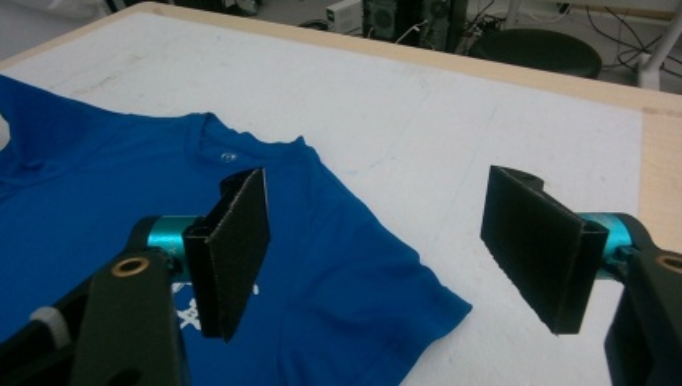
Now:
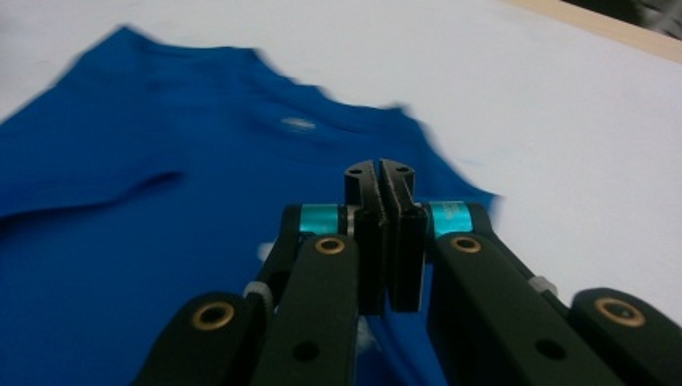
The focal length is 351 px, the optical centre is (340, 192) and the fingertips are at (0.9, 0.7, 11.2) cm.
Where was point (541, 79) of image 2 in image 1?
[421, 112]
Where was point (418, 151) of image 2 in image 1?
[307, 167]
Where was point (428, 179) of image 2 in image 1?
[310, 186]
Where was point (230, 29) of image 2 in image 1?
[200, 103]
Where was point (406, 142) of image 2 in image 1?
[299, 162]
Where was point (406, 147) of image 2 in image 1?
[298, 165]
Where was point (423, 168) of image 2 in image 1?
[308, 178]
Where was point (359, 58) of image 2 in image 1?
[285, 111]
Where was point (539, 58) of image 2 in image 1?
[424, 98]
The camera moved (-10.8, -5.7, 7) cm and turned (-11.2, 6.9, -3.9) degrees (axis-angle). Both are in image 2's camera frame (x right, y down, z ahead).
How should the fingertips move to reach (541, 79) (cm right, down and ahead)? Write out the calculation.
Same point in image 1: (421, 112)
Lens distortion: small
Without the rotation = (421, 112) rotated by (11.2, -6.9, 3.9) degrees = (389, 43)
Disparity in x = 389 - 541 = -152 px
Pixels from centre = 389 - 340 = 49 px
Depth = (focal length · move right - pixels from centre · move ahead) / disparity = (351 · (-10.8) - 49 · 7) / (-152) = (-3790.8 - 343) / (-152) = -4133.8 / (-152) = 27.2 cm
Right of the camera = (x - centre x) · depth / focal length = (541 - 340) · 27.2 / 351 = 15.6 cm
Down from the camera = (y - centre y) · depth / focal length = (79 - 192) · 27.2 / 351 = -8.8 cm
Offset = (right, down, depth) - fingertips = (15.6, -8.8, 27.2) - (0.9, 0.7, 11.2) = (14.7, -9.5, 16.0) cm
If I closed now, would that point be between the fingertips? no
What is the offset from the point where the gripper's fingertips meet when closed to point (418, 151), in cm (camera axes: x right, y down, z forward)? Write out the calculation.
Same point in image 1: (307, 167)
Lens distortion: small
Without the rotation = (307, 167) rotated by (11.2, -6.9, 3.9) degrees = (266, 91)
Disparity in x = 266 - 418 = -152 px
Pixels from centre = 266 - 340 = -74 px
Depth = (focal length · move right - pixels from centre · move ahead) / disparity = (351 · (-10.8) - (-74) · 7) / (-152) = (-3790.8 - (-518)) / (-152) = -3272.8 / (-152) = 21.5 cm
Right of the camera = (x - centre x) · depth / focal length = (418 - 340) · 21.5 / 351 = 4.8 cm
Down from the camera = (y - centre y) · depth / focal length = (151 - 192) · 21.5 / 351 = -2.5 cm
Offset = (right, down, depth) - fingertips = (4.8, -2.5, 21.5) - (0.9, 0.7, 11.2) = (3.9, -3.2, 10.3) cm
If I closed now, would that point be between the fingertips? no
